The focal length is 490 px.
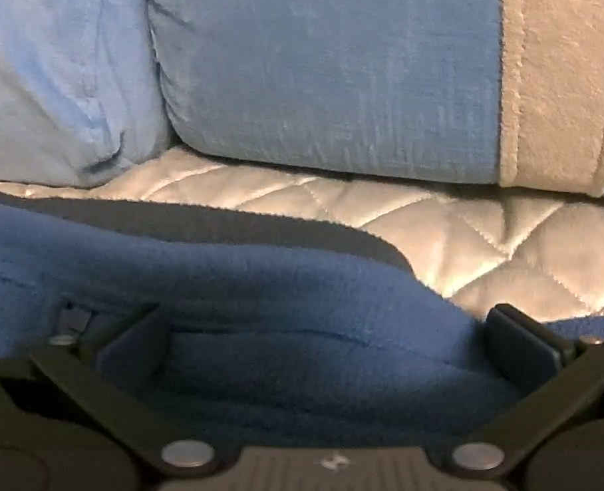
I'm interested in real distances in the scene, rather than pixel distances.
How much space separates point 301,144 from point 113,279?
9.8 cm

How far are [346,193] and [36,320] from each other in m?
0.133

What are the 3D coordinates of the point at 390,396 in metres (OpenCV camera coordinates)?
(0.019, 0.034, 0.105)

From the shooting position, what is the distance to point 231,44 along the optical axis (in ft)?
0.584

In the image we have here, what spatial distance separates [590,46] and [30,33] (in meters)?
0.233

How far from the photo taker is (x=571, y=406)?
66mm

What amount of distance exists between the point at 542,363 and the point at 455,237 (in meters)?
0.092

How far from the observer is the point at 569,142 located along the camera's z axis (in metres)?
0.144

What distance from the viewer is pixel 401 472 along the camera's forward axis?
0.183 feet

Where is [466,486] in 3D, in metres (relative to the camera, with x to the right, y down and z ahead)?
(0.019, 0.029, 0.052)

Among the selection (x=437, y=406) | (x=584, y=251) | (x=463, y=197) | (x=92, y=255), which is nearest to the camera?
(x=437, y=406)

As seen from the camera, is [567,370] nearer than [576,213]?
Yes

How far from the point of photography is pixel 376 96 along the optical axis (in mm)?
165

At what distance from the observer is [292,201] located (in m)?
0.212

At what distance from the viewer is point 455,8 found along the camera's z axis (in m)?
0.134

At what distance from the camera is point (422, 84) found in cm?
15.4

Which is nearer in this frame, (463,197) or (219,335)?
(219,335)

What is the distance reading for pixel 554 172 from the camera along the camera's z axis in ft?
0.504

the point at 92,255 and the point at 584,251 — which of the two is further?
the point at 584,251

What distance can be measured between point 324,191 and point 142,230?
88 mm

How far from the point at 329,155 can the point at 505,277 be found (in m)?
0.083

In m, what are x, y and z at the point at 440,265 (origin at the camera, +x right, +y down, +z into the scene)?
(0.051, 0.008, 0.176)

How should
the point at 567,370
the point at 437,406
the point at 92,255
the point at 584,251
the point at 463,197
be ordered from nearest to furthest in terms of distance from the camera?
1. the point at 567,370
2. the point at 437,406
3. the point at 92,255
4. the point at 584,251
5. the point at 463,197
